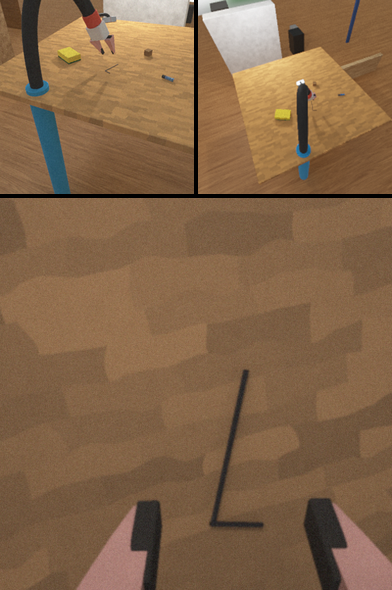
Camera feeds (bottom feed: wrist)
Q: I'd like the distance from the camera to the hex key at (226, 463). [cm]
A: 18.8 cm
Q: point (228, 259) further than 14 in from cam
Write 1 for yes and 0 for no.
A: 0
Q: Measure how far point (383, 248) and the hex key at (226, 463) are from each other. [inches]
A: 5.2 in
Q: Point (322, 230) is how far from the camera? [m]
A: 0.174 m
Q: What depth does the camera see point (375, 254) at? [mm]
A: 184 mm
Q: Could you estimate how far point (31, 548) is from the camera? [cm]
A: 17.6 cm
